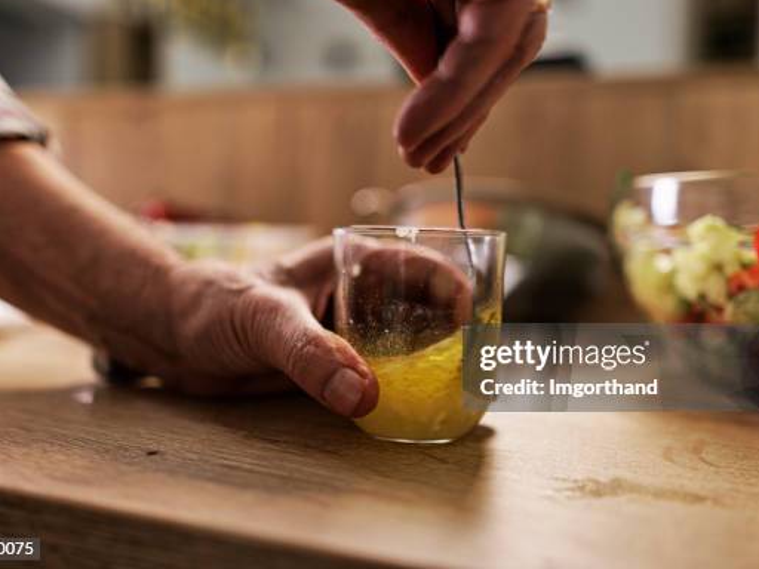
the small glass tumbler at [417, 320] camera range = 459 millimeters
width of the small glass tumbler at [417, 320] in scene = 71 millimeters
